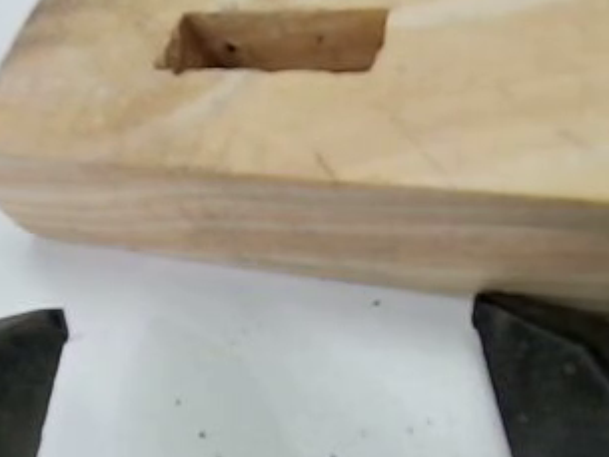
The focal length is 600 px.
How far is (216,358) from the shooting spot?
0.349 ft

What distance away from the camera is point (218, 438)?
9.8 cm

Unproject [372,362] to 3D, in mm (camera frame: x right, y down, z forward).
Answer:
(11, 23, 103)

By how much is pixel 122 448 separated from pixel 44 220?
50 millimetres

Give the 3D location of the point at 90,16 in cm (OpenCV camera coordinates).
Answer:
(-4.1, -4.1, 11.8)

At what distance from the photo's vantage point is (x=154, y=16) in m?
0.114

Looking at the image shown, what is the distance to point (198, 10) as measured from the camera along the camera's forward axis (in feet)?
0.370

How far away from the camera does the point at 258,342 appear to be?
106mm

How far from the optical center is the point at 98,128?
0.102 metres

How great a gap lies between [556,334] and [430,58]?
0.045 m

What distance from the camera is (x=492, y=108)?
8.9 centimetres

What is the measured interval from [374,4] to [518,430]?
7.0 centimetres

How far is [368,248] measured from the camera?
0.329ft

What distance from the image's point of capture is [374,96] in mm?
94

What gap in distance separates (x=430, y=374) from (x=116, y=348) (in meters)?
0.056

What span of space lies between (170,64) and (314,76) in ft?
0.092

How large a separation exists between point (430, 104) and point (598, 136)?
22 millimetres

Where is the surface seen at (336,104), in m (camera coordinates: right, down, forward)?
(0.004, -0.018, 0.095)
